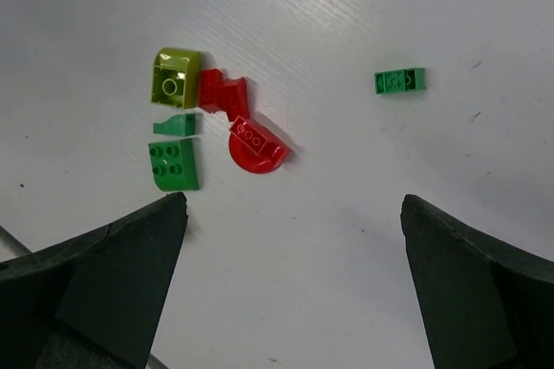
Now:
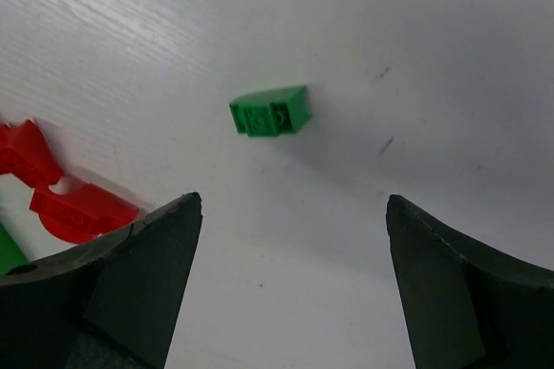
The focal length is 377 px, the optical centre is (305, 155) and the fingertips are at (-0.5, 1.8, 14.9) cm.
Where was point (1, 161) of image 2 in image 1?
[223, 96]
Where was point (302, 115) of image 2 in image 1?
[421, 84]
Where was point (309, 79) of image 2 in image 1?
[426, 65]
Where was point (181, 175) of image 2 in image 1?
[326, 125]
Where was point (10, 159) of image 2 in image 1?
[229, 95]
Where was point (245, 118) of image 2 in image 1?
[385, 81]
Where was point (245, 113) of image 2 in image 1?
[385, 77]
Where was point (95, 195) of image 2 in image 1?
[267, 131]
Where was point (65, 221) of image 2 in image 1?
[248, 142]
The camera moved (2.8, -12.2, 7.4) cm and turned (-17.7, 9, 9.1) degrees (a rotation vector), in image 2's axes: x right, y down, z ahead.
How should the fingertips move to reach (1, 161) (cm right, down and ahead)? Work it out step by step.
In image 1: (223, 96)
Lens distortion: small
Without the rotation = (223, 96) rotated by (17.7, -9, -9.1) degrees = (126, -19)
Parallax in y = -19 - 161 = -180 px
Pixels from centre = -19 - 155 = -174 px
Depth = (focal length * move down - pixels from centre * move ahead) / parallax = (377 * (-12.2) - (-174) * 7.4) / (-180) = (-4599.4 - (-1287.6)) / (-180) = -3311.8 / (-180) = 18.4 cm
Right of the camera ≈ -15.1 cm
Down from the camera ≈ 0.3 cm
Offset = (right, down, depth) - fingertips = (-15.1, 0.3, 18.4) - (-0.5, 1.8, 14.9) = (-14.6, -1.5, 3.5) cm
Would closing now pinch that exact spot? no
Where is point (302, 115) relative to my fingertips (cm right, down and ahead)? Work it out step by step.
In image 1: (421, 84)
Lens distortion: small
Without the rotation = (421, 84) rotated by (17.7, -9, -9.1) degrees = (345, -58)
Parallax in y = -58 - 115 = -173 px
Pixels from centre = -58 - 155 = -213 px
Depth = (focal length * move down - pixels from centre * move ahead) / parallax = (377 * (-12.2) - (-213) * 7.4) / (-173) = (-4599.4 - (-1576.2)) / (-173) = -3023.2 / (-173) = 17.5 cm
Right of the camera = (x - centre x) * depth / focal length = (302 - 305) * 17.5 / 377 = -0.1 cm
Down from the camera = (y - centre y) * depth / focal length = (115 - 155) * 17.5 / 377 = -1.9 cm
Offset = (right, down, depth) - fingertips = (-0.1, -1.9, 17.5) - (-0.5, 1.8, 14.9) = (0.4, -3.7, 2.6) cm
Would closing now pinch that exact spot? no
